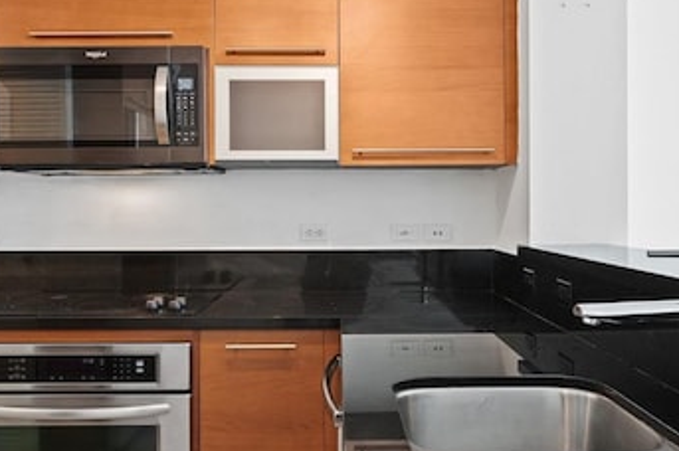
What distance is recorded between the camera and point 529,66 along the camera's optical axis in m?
2.50

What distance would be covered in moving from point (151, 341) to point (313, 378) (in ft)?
1.73

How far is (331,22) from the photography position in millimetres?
2624

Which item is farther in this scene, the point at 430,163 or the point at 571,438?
the point at 430,163

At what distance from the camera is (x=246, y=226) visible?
9.71 feet

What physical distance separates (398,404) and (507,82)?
1.63m

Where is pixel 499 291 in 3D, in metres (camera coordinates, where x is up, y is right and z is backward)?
(-0.26, 0.62, -2.83)

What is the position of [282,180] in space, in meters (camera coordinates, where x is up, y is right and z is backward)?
(0.18, -0.23, -2.95)

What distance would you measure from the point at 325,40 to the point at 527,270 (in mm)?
1075

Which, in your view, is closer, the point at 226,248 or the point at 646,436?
the point at 646,436

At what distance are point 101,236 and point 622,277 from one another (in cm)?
208

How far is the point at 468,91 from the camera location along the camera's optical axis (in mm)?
2643

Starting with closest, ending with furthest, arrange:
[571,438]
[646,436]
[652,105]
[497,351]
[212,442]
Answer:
[646,436] → [571,438] → [497,351] → [212,442] → [652,105]

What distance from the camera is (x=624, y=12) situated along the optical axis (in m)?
2.50

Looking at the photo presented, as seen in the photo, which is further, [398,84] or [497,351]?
[398,84]

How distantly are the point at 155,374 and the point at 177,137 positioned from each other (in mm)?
809

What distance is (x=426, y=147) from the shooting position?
264cm

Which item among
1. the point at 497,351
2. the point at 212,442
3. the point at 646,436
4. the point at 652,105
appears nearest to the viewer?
the point at 646,436

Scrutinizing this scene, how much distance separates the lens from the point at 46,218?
2.96 metres

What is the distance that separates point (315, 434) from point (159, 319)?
0.61 m

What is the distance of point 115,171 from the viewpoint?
272 cm

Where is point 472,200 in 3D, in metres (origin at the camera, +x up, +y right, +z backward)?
(0.10, 0.54, -2.97)

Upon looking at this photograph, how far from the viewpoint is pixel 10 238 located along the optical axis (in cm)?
295
